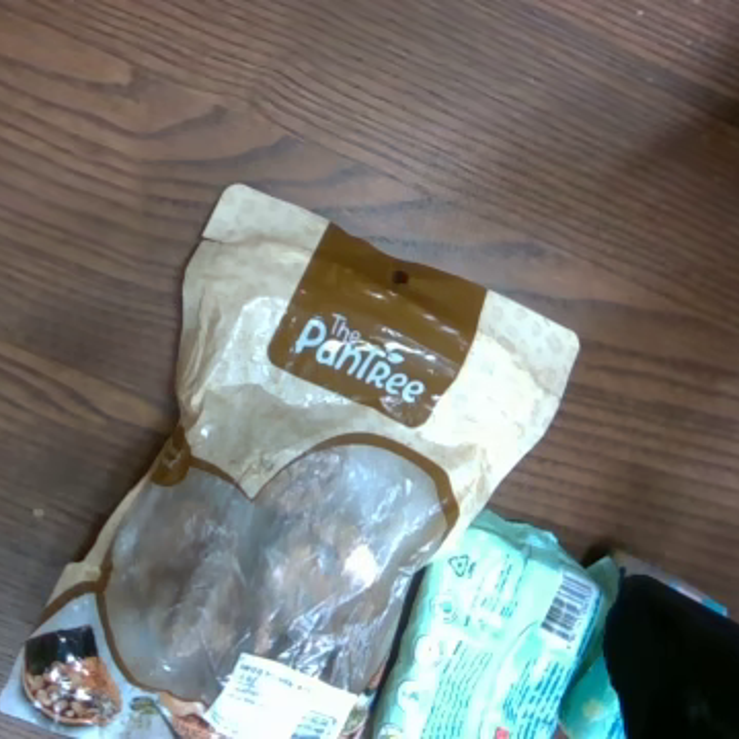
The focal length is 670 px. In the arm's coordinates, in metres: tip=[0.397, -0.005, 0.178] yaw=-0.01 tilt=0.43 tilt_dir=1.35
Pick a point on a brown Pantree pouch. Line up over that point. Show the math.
Brown Pantree pouch: at (374, 378)
Where the gripper would land: (231, 449)
Gap right in the image ~ 0.054 m
Gap up in the image ~ 0.025 m
Image right, in the arm's axes = (cos(yaw), sin(yaw)) = (cos(-0.01), sin(-0.01)) = (1.000, -0.010)
Image up, in the arm's axes = (-sin(yaw), cos(yaw)) = (0.010, 1.000)
Move = gap right * image right + gap up * image up = 0.054 * (1.000, -0.010) + 0.025 * (0.010, 1.000) = (0.054, 0.024) m
Target = tip + move = (0.397, -0.005) + (0.054, 0.024) = (0.451, 0.019) m
Distance to move = sqrt(0.054**2 + 0.024**2) = 0.059 m
Lined up already (within 0.02 m)? 0.059 >= 0.02, so no
